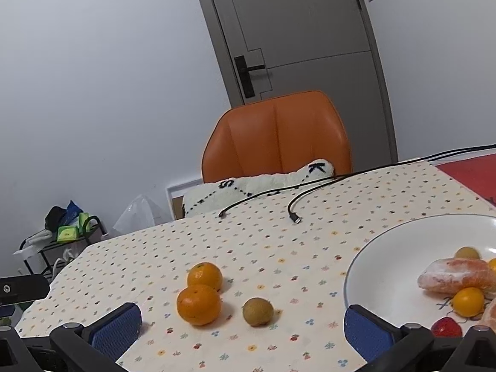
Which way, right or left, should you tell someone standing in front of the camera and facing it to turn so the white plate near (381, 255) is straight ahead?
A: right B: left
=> B
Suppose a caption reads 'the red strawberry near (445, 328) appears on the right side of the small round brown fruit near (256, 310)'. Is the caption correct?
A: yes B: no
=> A
